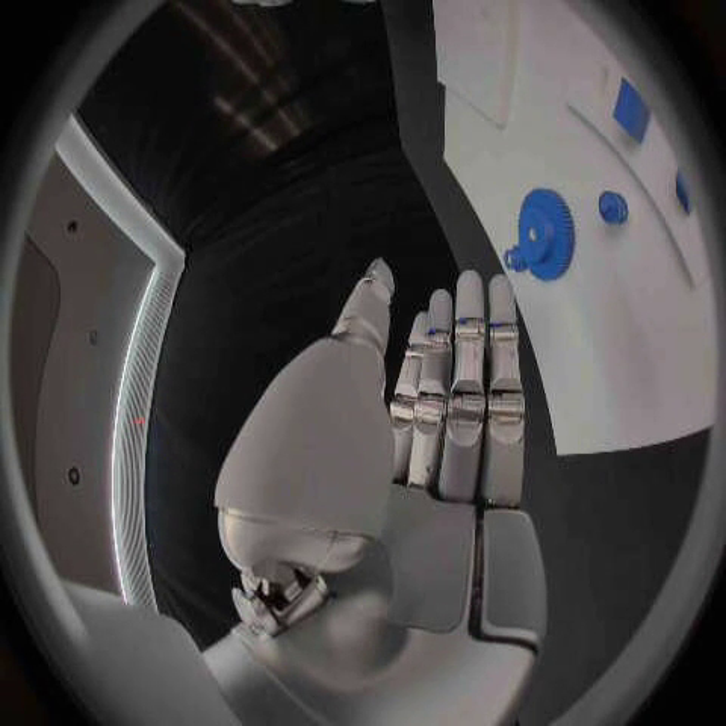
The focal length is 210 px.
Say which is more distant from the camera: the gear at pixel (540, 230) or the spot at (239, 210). spot at (239, 210)
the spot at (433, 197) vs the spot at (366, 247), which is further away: spot at (366, 247)
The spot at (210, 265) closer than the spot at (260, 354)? no
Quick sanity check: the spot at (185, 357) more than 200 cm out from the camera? no
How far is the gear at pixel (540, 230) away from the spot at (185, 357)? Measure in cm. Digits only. 155.0
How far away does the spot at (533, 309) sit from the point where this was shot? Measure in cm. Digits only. 16.9
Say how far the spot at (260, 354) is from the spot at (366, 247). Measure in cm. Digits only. 61.8
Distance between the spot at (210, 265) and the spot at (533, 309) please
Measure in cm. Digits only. 162.4
